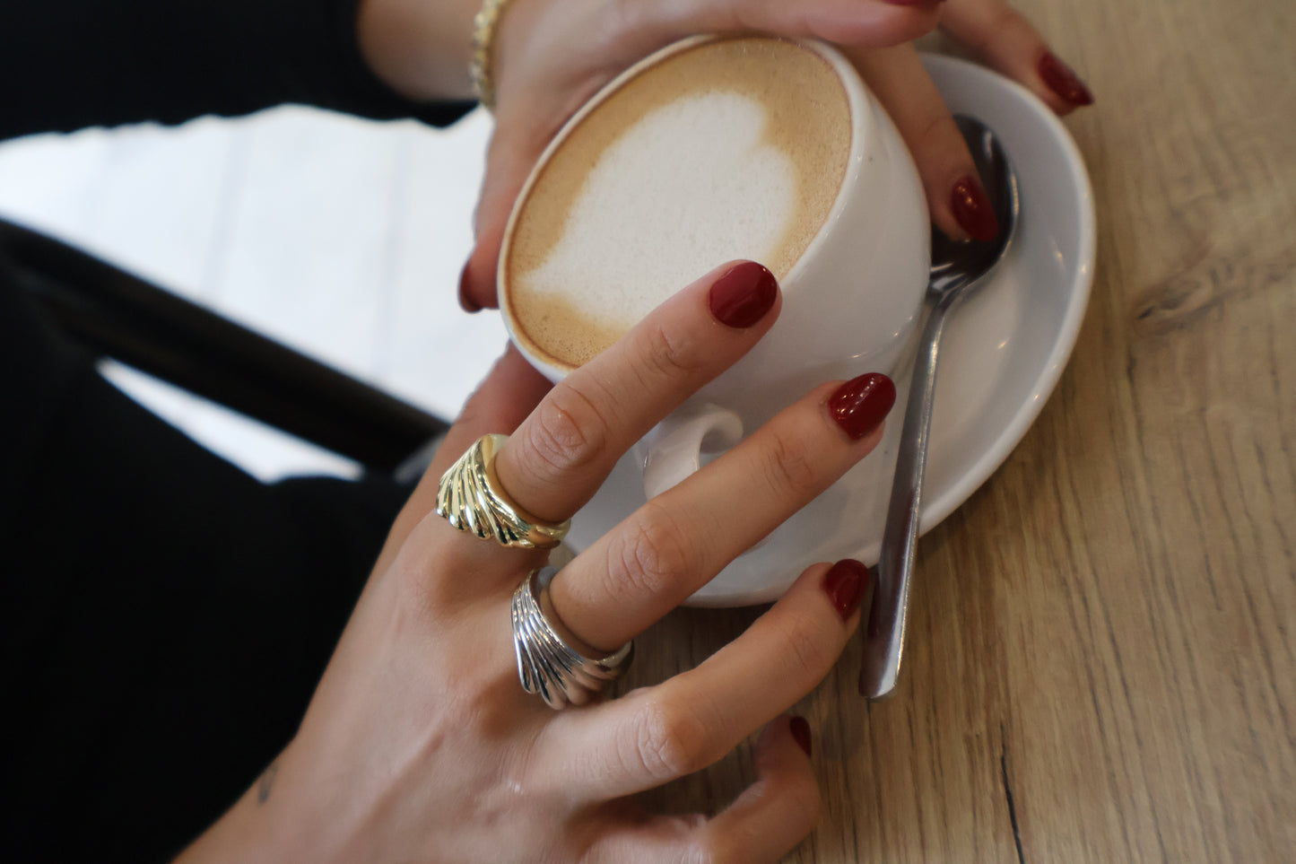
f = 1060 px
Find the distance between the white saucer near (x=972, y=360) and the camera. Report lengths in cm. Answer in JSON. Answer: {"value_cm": 25.3}
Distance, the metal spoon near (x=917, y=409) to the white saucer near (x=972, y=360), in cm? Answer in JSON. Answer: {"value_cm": 2.9}
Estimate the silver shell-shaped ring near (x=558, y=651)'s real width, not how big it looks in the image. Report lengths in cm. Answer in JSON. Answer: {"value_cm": 2.5}
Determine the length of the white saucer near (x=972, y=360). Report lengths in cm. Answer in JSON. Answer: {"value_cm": 12.7}
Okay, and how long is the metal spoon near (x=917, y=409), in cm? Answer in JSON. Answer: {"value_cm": 12.6}
